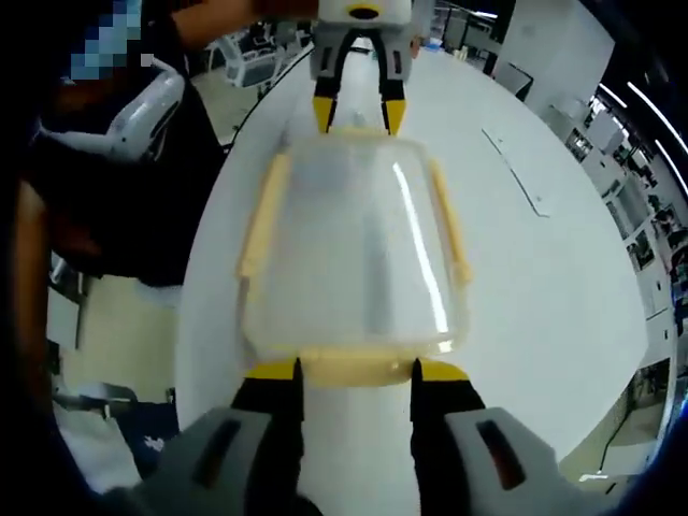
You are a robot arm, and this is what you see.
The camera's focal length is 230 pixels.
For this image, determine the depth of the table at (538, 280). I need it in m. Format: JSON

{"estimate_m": 0.262}

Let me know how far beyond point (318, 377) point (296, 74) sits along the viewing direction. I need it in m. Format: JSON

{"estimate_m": 0.450}

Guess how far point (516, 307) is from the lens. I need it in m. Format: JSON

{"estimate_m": 0.240}

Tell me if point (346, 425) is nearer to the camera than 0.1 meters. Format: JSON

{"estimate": false}

